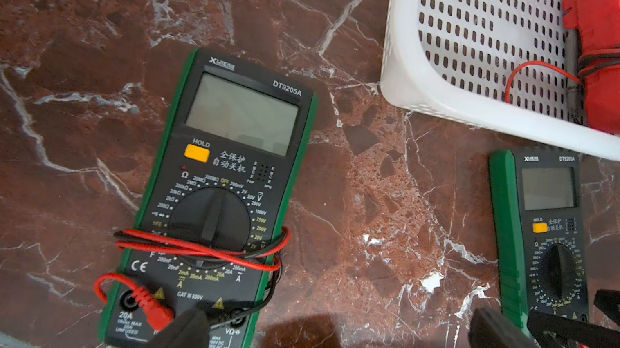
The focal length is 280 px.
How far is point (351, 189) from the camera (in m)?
0.222
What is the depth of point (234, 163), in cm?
17.0
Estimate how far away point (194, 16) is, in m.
0.199
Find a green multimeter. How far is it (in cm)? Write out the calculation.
Location: (534, 175)
Edges: (497, 242), (583, 236)
Apparent span = √((583 - 497)² + (242 - 236)²) = 86 px
Actual span ≈ 8.1 cm
Depth = focal length · actual span / apparent span = 280 · 8.1 / 86 = 26.4 cm
